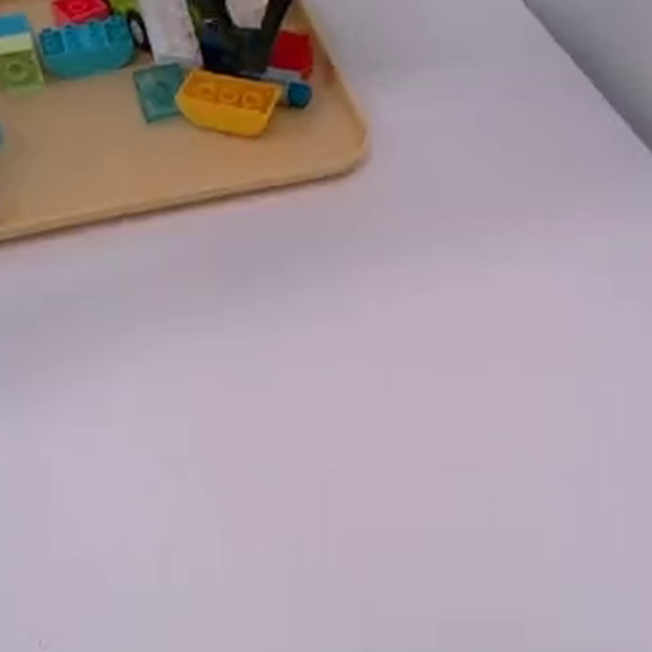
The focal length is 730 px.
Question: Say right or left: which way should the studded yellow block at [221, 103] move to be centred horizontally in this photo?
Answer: Right.

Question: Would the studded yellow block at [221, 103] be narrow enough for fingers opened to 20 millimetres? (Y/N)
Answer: N.

